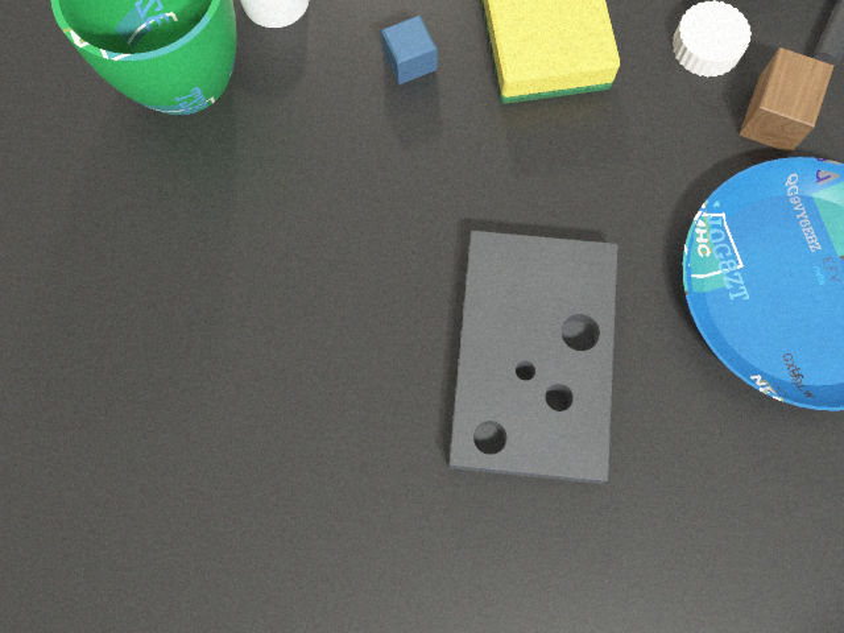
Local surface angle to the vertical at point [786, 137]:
0°
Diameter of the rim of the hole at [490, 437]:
0.6 in
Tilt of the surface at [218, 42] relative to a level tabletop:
86°
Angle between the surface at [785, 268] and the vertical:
90°
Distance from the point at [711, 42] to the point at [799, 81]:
2.1 in
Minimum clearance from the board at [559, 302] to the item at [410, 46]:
3.9 in
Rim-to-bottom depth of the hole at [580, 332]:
0.5 in
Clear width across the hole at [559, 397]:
0.5 in
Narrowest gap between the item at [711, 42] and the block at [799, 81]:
0.6 in
